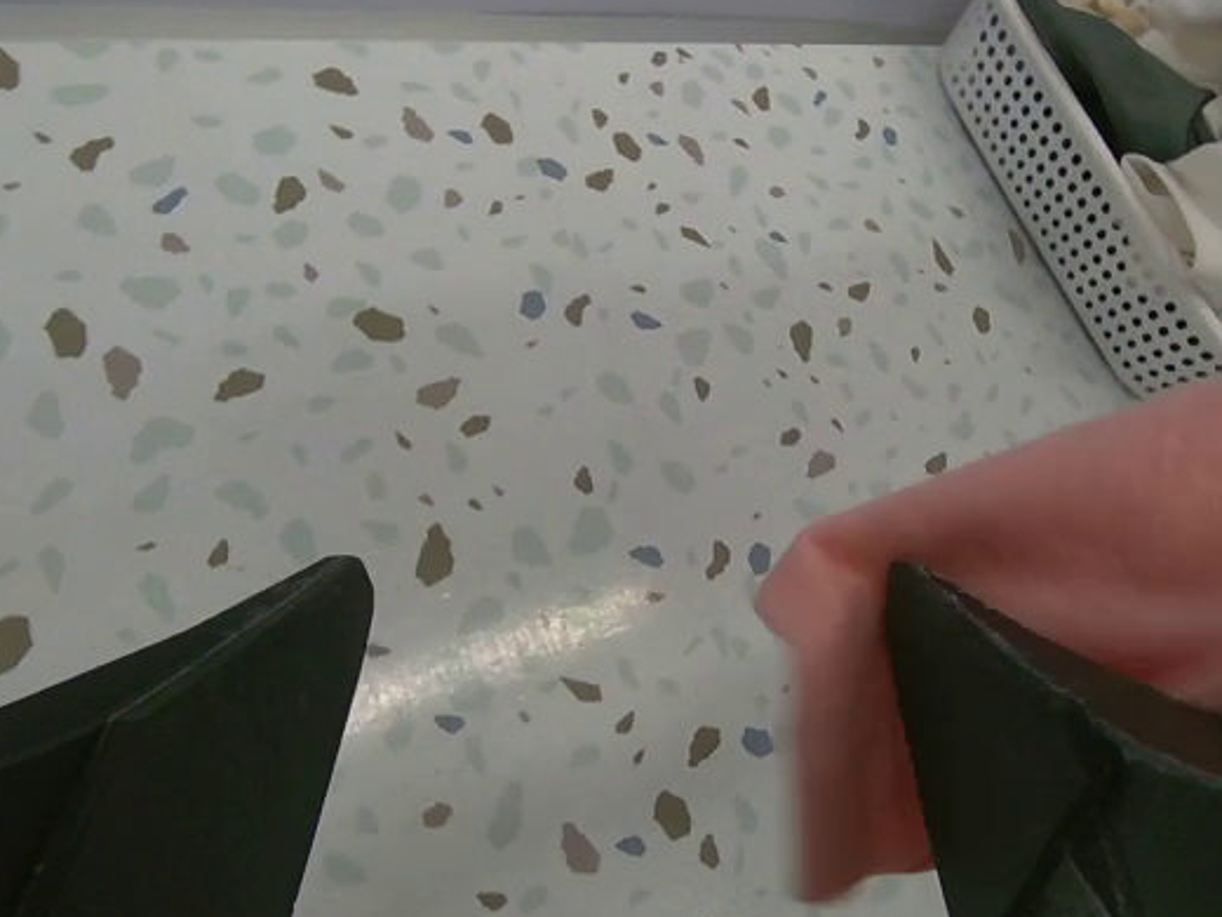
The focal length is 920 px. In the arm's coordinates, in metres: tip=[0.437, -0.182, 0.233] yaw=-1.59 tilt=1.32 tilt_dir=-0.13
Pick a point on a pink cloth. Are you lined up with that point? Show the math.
Pink cloth: at (1211, 537)
Going straight down, the gripper lands at: (402, 743)
Error right in the image ≈ 0.064 m
Error up in the image ≈ -0.002 m
Image right, in the arm's axes = (cos(yaw), sin(yaw)) = (cos(-1.59), sin(-1.59)) = (-0.019, -1.000)
Image up, in the arm's axes = (-sin(yaw), cos(yaw)) = (1.000, -0.019)
Move = error right × image right + error up × image up = 0.064 × (-0.019, -1.000) + (-0.002) × (1.000, -0.019) = (-0.003, -0.064) m
New position = tip + move = (0.437, -0.182) + (-0.003, -0.064) = (0.434, -0.246) m
Distance to move = √((-0.003)² + (-0.064)²) = 0.064 m
Lined up (within 0.02 m)? 0.064 ≥ 0.02, so no
